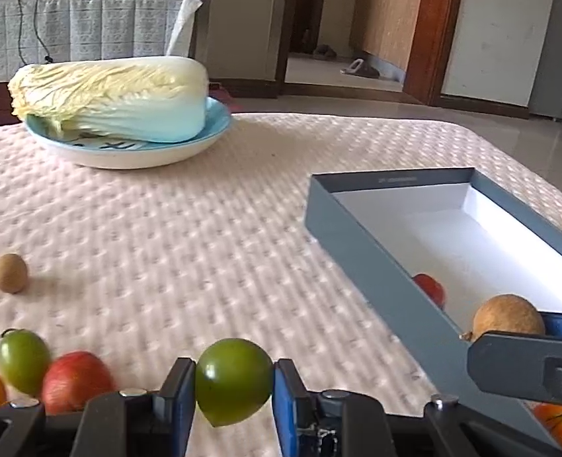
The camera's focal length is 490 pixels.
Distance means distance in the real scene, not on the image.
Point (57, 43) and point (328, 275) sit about 61.7 inches from each other.
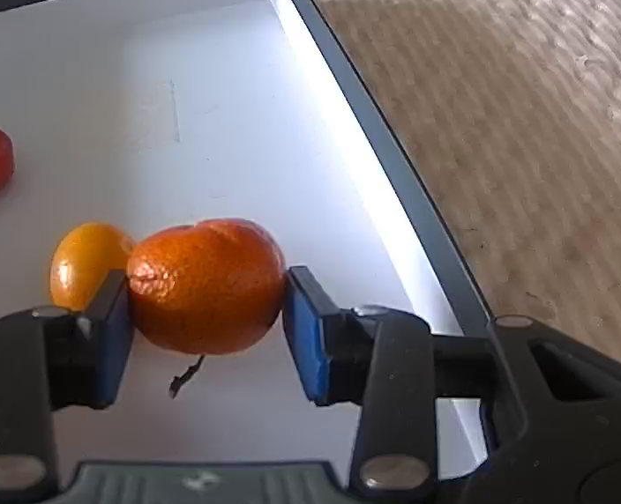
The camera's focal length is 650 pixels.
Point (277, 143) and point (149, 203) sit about 2.3 inches from each other.
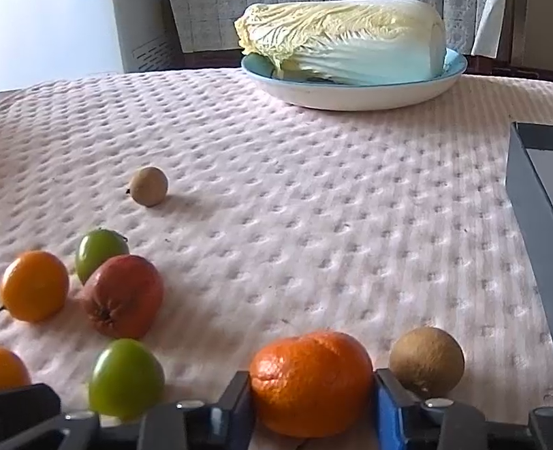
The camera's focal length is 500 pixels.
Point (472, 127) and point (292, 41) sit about 6.9 inches from each other.
